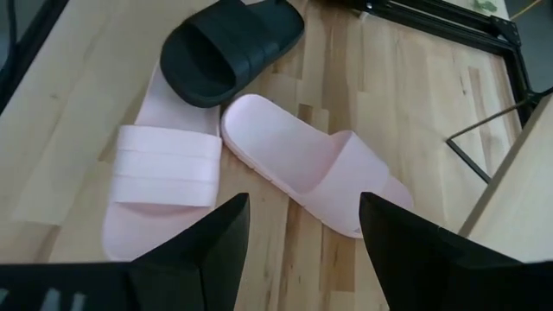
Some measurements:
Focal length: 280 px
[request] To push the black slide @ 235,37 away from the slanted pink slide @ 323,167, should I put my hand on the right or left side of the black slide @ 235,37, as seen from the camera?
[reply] Right.
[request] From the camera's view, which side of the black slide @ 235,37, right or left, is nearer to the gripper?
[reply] Right.
